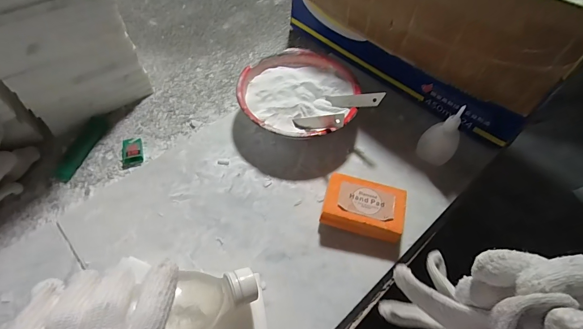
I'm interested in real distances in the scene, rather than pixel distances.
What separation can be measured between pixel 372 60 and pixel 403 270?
0.36 metres

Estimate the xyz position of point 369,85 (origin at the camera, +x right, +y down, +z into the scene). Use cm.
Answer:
(12.8, -12.8, 54.9)

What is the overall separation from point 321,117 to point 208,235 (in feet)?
0.71

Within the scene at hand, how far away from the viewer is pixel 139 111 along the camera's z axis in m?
0.51

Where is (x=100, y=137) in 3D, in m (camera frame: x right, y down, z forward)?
(-0.275, -0.038, 0.479)

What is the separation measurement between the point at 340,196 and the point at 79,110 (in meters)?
0.38

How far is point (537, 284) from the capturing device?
0.20 metres

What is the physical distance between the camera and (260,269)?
37.3 centimetres

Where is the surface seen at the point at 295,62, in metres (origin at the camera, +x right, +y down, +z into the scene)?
(0.006, -0.156, 0.516)

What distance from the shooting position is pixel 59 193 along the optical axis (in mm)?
426

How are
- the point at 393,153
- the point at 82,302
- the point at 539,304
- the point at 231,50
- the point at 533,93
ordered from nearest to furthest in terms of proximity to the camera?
1. the point at 539,304
2. the point at 82,302
3. the point at 533,93
4. the point at 393,153
5. the point at 231,50

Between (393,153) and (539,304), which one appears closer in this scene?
(539,304)

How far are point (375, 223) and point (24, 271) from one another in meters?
0.39

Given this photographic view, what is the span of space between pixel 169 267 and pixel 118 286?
0.115ft

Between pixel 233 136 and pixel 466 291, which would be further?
pixel 233 136

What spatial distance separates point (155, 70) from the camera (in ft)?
1.85

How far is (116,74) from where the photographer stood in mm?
474

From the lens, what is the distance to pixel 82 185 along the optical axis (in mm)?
434

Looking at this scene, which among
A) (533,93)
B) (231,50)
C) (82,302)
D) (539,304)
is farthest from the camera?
(231,50)

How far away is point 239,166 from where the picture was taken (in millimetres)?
447

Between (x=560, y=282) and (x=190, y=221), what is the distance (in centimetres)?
34.4

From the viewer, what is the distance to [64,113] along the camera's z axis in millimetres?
460

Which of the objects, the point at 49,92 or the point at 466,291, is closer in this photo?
the point at 466,291
